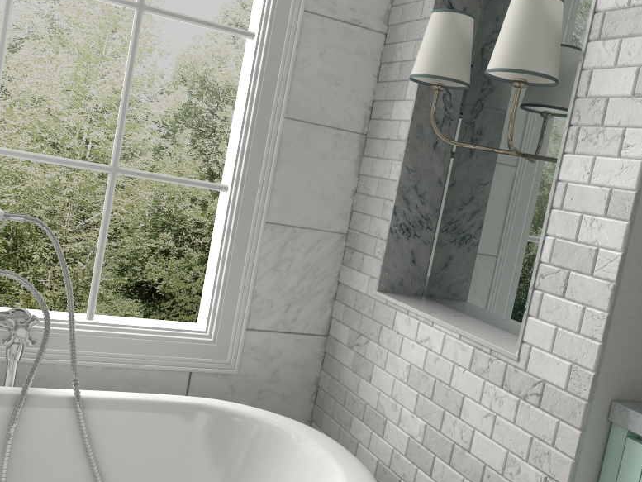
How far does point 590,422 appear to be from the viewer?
1647mm

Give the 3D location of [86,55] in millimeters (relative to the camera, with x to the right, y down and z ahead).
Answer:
(-2268, -1789, 6959)

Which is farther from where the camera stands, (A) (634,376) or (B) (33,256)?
(B) (33,256)

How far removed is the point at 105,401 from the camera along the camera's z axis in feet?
6.94

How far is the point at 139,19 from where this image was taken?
7.46 ft

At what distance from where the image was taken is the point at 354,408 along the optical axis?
2491mm

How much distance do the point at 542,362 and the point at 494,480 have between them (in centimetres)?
34

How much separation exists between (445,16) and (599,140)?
0.68 metres

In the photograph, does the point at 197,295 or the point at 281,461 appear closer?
the point at 281,461

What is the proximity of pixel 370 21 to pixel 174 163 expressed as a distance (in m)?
5.21

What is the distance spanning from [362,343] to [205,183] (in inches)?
29.9

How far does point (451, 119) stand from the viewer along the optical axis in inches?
97.0

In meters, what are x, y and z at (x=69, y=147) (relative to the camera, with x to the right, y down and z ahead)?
(-2.45, -0.91, 7.04)

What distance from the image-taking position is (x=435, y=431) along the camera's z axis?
209 cm

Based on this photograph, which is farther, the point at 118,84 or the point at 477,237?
the point at 118,84

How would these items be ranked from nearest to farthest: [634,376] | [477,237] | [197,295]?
[634,376]
[477,237]
[197,295]

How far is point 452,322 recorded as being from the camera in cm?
212

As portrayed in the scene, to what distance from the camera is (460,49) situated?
2150 mm

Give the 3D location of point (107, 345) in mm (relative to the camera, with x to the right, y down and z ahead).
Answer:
(-699, 341, 2372)

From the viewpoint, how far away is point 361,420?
2.44 m

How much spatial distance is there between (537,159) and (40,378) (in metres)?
1.66

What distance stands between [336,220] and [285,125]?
0.40 m

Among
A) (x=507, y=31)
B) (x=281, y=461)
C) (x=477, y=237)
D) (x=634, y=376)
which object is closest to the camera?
(x=634, y=376)
